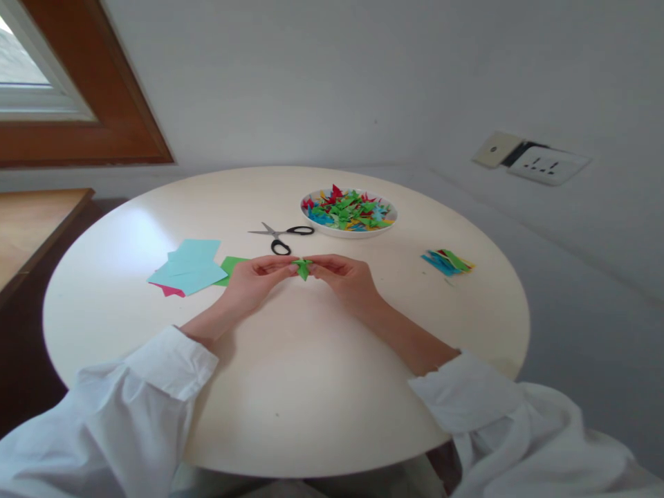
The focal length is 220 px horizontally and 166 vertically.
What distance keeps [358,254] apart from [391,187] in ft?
1.140

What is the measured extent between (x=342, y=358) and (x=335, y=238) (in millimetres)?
263

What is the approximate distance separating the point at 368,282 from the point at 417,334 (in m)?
0.087

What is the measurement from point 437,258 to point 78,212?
2.618 ft

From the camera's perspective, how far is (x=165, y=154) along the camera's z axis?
1.738 feet

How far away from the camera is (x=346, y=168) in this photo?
2.689 feet

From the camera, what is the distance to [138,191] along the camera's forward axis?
55.5cm

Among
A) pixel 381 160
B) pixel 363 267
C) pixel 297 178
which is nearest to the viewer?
pixel 363 267

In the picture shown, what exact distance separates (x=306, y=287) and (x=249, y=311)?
0.352 feet

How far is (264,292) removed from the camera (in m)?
0.253

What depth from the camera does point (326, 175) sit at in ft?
2.051

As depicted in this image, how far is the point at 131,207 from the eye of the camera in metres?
0.423

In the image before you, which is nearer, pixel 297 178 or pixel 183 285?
pixel 183 285

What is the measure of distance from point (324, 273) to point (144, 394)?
0.223 m

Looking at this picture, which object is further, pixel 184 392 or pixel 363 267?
pixel 363 267

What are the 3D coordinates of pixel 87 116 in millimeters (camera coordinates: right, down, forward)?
(-554, -406, 419)

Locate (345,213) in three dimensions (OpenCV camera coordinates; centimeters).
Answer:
(2.2, -8.7, 42.4)

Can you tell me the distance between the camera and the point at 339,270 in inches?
12.36

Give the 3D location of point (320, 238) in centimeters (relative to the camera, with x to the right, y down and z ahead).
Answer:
(-2.3, -2.8, 43.0)

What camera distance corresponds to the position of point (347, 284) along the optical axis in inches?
10.55

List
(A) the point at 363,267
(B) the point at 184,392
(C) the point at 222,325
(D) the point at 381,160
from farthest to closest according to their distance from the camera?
1. (D) the point at 381,160
2. (A) the point at 363,267
3. (C) the point at 222,325
4. (B) the point at 184,392

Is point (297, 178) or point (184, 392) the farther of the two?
point (297, 178)

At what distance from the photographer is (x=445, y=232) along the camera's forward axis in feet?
1.664
